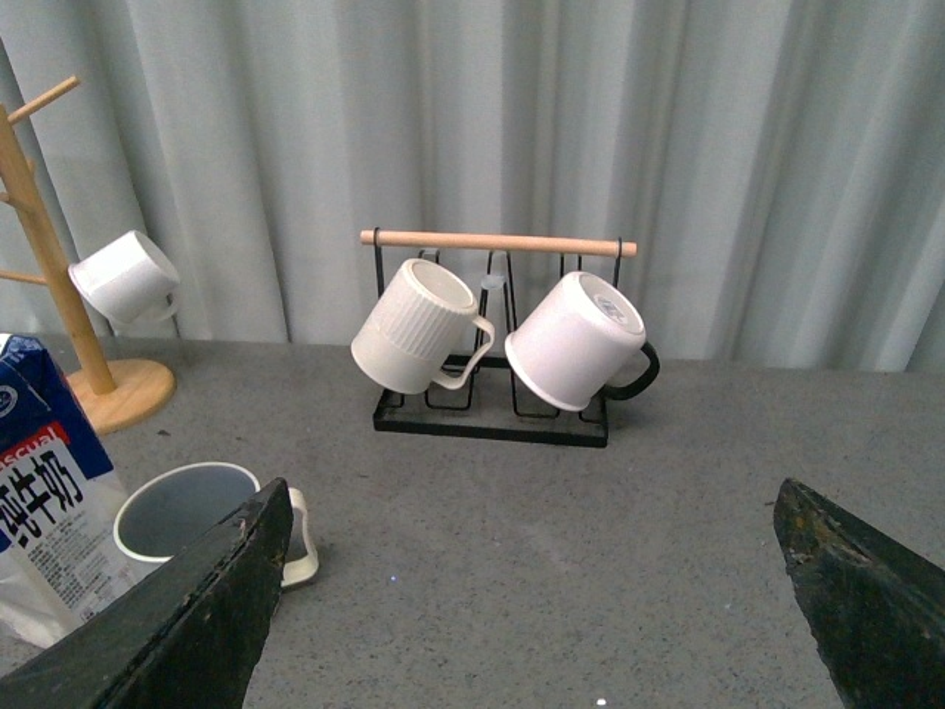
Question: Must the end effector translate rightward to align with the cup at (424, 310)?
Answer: no

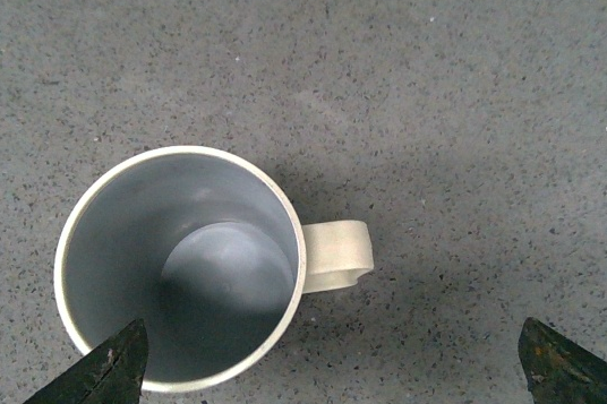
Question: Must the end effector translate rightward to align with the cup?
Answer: no

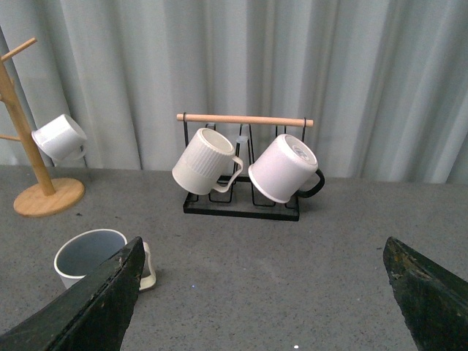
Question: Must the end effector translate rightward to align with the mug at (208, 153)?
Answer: no

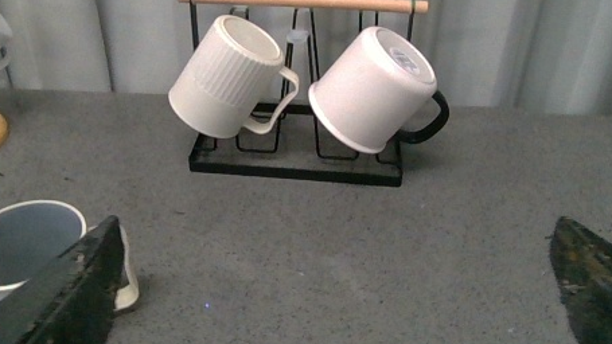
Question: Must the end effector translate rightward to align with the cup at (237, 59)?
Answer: no

